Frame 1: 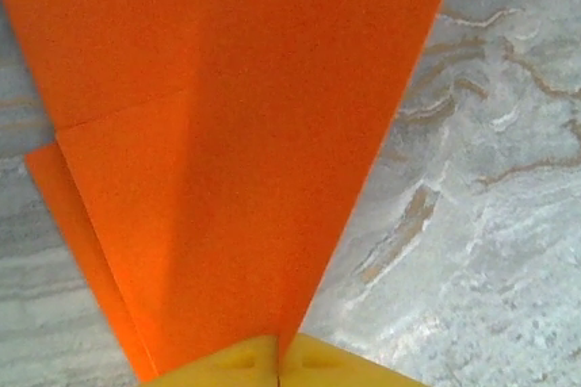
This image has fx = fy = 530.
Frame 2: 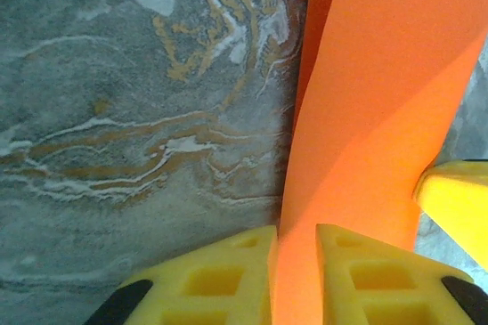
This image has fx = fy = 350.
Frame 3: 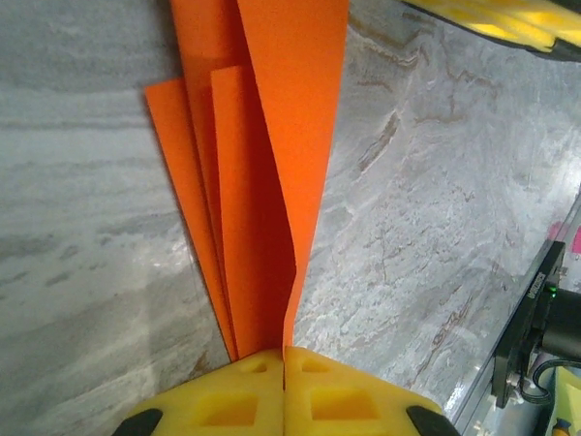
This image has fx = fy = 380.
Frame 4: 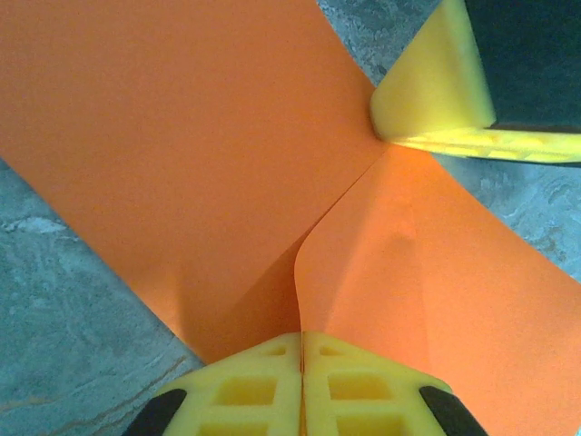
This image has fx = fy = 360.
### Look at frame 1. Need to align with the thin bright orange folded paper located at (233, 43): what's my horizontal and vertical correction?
0.7 centimeters left, 5.1 centimeters up

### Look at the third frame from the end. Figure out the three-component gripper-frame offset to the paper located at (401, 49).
3.5 centimeters right, 4.1 centimeters up, 4.3 centimeters forward

